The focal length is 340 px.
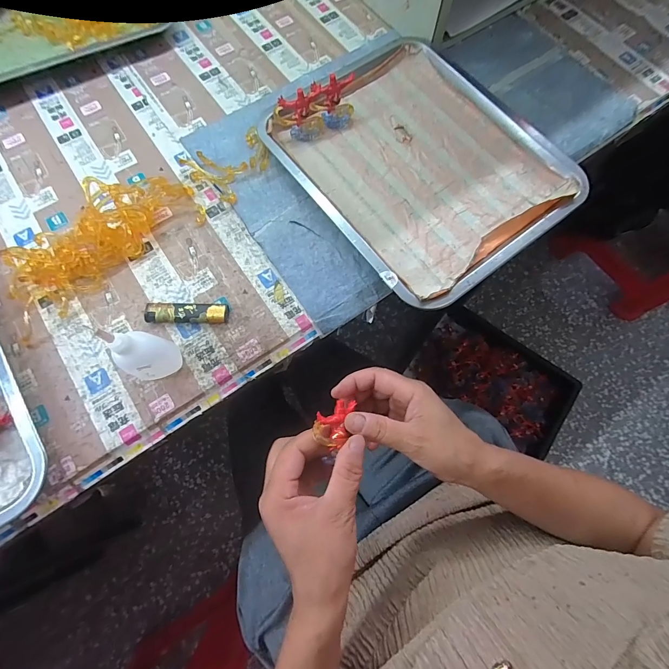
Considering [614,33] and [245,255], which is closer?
[245,255]

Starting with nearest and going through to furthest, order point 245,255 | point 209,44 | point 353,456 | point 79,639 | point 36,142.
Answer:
point 353,456, point 245,255, point 36,142, point 209,44, point 79,639

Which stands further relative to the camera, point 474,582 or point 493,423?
point 493,423

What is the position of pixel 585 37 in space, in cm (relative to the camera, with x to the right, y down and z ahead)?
(34.5, -40.9, 47.4)

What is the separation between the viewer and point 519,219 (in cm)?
36.7

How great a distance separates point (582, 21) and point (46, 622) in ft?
5.135

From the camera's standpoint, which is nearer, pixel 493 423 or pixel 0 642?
pixel 493 423

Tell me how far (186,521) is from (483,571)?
87.1 centimetres

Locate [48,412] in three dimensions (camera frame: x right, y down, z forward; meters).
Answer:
(-0.262, 0.072, 0.315)

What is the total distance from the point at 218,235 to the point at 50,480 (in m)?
0.273

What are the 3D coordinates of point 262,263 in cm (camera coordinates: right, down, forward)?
(-7.6, -7.5, 36.5)

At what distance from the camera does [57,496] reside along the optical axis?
0.300 metres

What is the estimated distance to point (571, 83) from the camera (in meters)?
0.446

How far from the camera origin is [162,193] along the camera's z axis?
0.383 m

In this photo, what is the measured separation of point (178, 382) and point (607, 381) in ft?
3.931

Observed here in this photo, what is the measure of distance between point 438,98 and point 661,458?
1.141 metres

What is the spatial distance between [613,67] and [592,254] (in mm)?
766

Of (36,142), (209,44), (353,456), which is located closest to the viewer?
(353,456)

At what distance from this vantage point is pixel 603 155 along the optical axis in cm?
93.1

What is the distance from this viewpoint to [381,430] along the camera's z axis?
275 mm

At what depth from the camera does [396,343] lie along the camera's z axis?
1062 millimetres

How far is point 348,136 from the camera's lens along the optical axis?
0.415 meters

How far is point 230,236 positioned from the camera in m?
0.375
